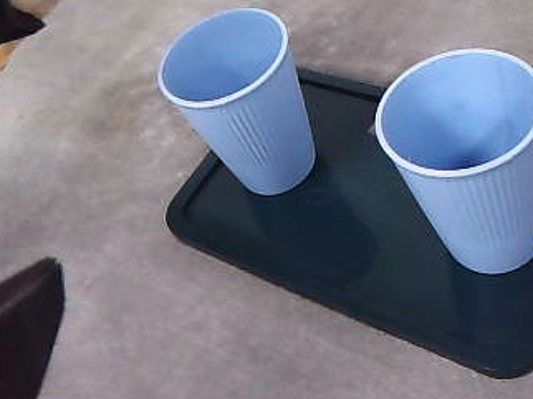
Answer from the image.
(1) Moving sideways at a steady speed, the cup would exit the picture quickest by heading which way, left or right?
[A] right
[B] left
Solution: [A]
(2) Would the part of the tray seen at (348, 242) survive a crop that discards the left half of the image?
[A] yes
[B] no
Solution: [A]
